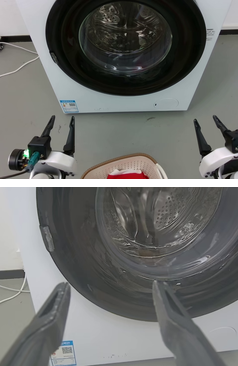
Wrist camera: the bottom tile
Comparing how far the perforated steel drum at (173, 207) and the spot at (227, 355) are from the camera, the nearer is the perforated steel drum at (173, 207).
The distance from the small latch at (47, 239) to the round cap at (222, 331) is fifty-six centimetres.
In this image, the depth of the spot at (133, 353) is roughly sixty-four centimetres.
From the lens, the white washer at (100, 337) is about fifty-nine centimetres away.
Given the spot at (131, 250) and the small latch at (47, 239), the farther one from the lens is the spot at (131, 250).
In this image, the depth of the round cap at (222, 331) is roughly sixty-three centimetres.
The estimated distance from the perforated steel drum at (173, 207) to the white washer at (100, 337) is thirty-eight centimetres.
Between the spot at (204, 349) and the spot at (212, 210), the greater distance from the camera belongs to the spot at (212, 210).
